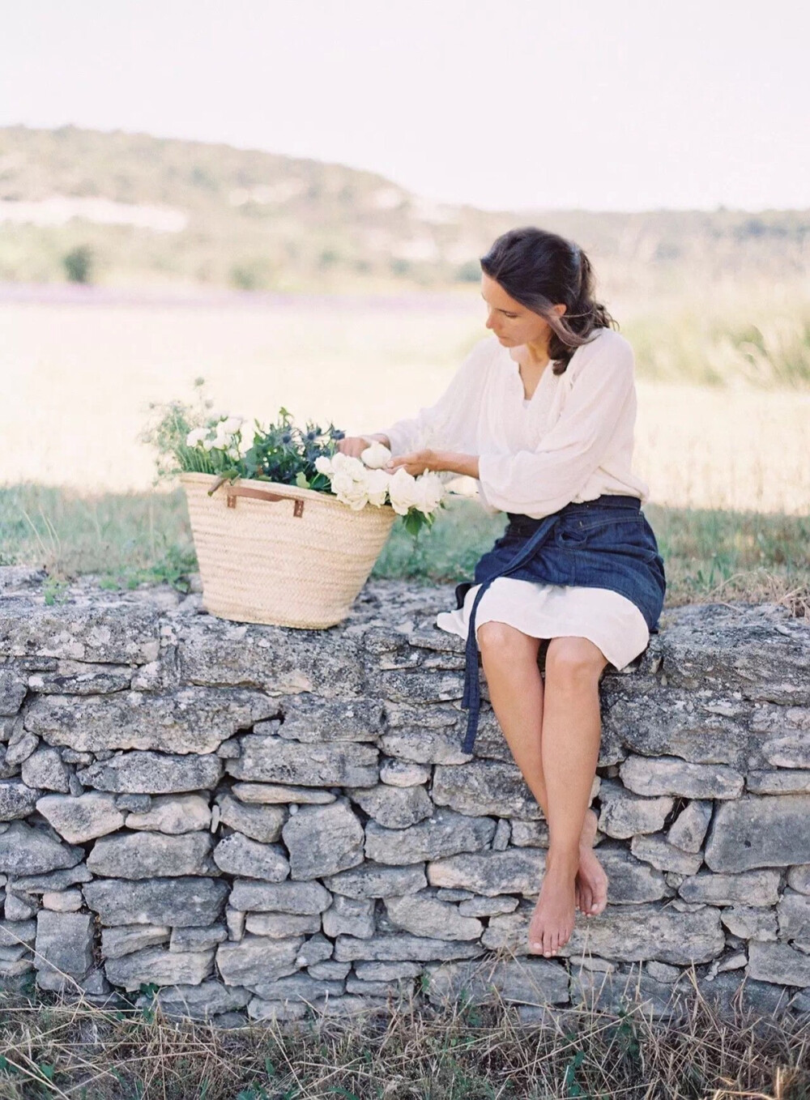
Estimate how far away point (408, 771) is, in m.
2.63
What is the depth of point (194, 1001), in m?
2.72
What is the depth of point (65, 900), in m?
2.68
